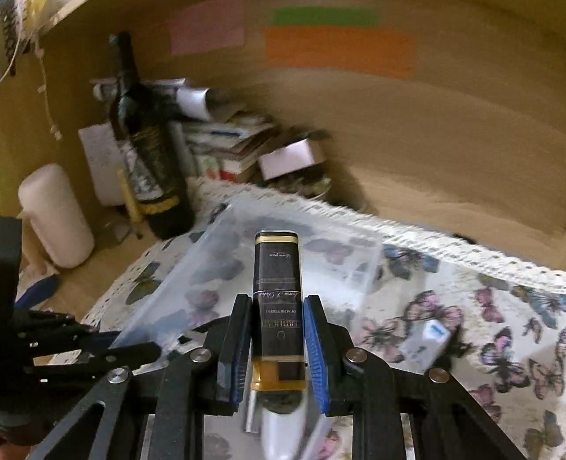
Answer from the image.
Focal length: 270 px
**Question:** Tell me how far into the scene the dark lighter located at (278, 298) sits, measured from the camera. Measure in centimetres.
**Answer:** About 11.9 cm.

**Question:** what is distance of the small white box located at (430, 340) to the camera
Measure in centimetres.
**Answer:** Looks like 19.9 cm.

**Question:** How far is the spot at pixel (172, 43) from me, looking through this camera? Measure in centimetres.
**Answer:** Approximately 36.8 cm.

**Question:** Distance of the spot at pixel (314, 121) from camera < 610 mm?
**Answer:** Yes

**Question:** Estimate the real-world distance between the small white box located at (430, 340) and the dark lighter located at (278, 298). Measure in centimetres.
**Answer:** My estimate is 16.8 cm.

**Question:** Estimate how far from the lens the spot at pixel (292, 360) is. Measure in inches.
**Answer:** I'd say 4.1 in.

